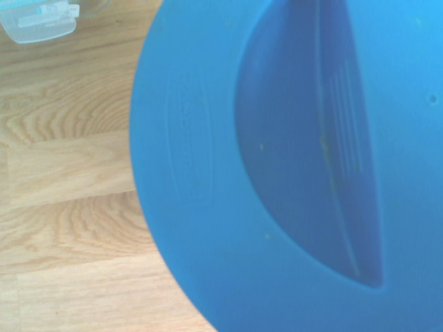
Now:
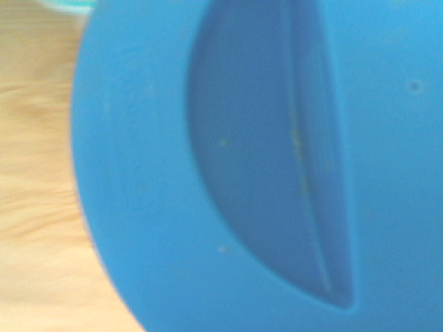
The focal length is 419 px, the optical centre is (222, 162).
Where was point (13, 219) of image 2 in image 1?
out of view
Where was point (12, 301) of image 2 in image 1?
out of view
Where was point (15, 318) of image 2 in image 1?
out of view
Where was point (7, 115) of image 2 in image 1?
out of view
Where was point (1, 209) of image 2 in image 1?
out of view
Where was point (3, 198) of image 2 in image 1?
out of view
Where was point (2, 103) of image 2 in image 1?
out of view
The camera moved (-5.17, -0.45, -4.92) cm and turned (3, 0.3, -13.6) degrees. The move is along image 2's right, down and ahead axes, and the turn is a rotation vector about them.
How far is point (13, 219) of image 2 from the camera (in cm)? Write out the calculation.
In image 1: out of view, so can't triangulate
Estimated depth ≈ 37.4 cm
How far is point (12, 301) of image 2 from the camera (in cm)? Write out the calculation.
In image 1: out of view, so can't triangulate
Estimated depth ≈ 36.3 cm
